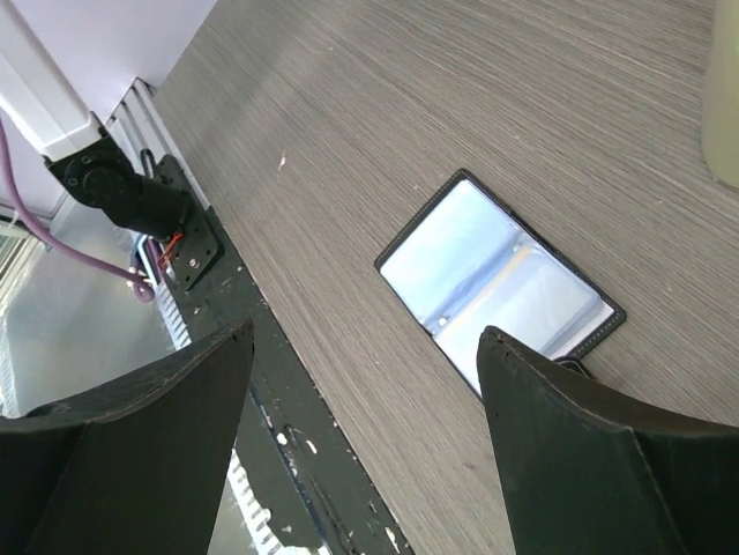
the spot at pixel <655, 22> z distance from camera - 29 centimeters
the spot at pixel <561, 39> z distance from camera - 33 centimeters
the spot at pixel <557, 526> z distance from camera - 9 centimeters
the spot at pixel <596, 223> z distance from camera - 28 centimeters
the spot at pixel <497, 279> z distance from camera - 30 centimeters
the spot at pixel <34, 51> z distance from camera - 36 centimeters
Euclidean distance the spot at pixel <120, 316> to the spot at pixel <655, 22> - 61 centimeters
the spot at pixel <120, 316> camera distance - 57 centimeters
